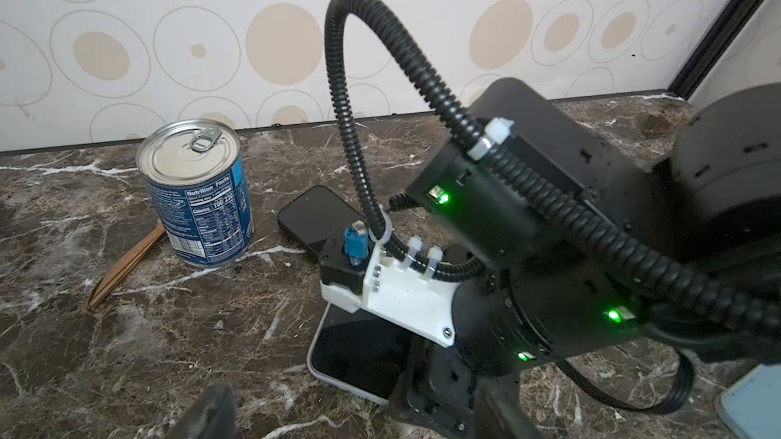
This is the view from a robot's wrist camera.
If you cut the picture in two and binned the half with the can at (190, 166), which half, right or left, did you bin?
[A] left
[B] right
A
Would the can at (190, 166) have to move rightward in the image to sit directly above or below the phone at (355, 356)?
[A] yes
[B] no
A
